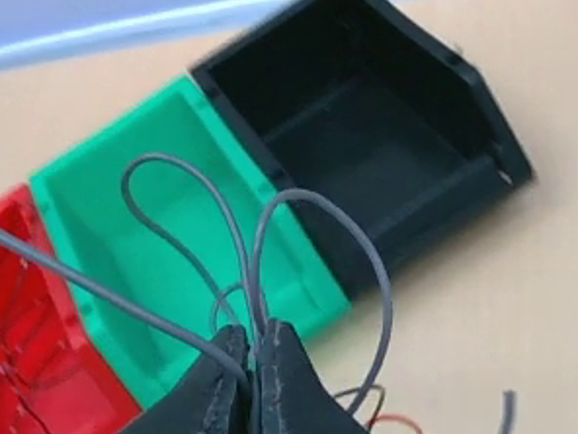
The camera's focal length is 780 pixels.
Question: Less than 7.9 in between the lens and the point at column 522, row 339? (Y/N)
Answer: N.

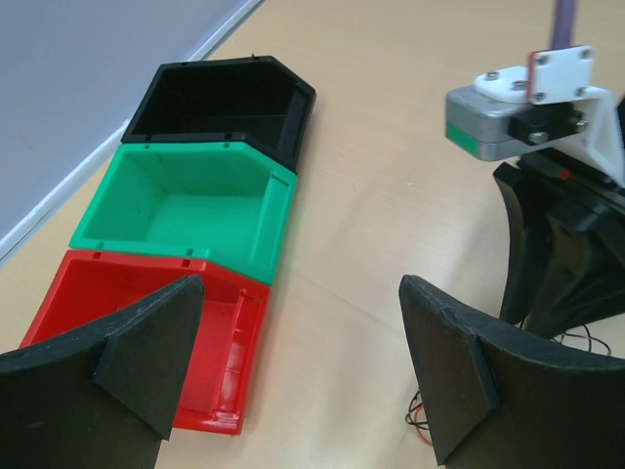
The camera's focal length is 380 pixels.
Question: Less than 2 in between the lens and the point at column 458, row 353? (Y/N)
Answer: N.

